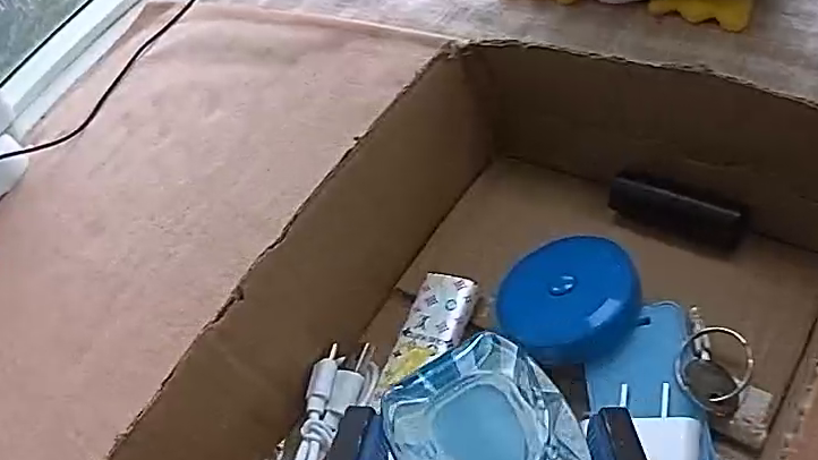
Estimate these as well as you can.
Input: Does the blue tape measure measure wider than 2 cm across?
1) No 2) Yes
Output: 2
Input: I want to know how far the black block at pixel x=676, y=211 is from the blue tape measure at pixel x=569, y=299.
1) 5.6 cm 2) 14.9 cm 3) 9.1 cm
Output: 1
